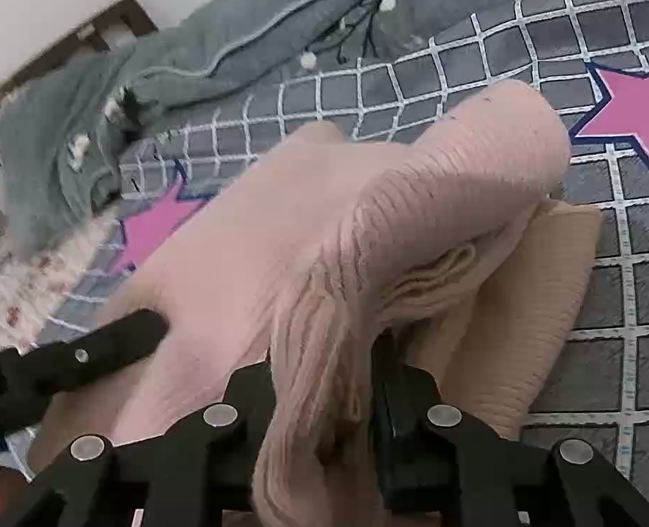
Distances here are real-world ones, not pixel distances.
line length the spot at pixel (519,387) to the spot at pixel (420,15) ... 12.9 in
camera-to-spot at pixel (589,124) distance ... 8.8 in
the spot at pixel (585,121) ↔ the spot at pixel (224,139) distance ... 14.1 in
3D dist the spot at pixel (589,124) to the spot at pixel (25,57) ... 44.7 in
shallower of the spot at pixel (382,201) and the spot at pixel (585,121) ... the spot at pixel (382,201)
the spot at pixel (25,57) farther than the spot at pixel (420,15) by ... 18.0 in
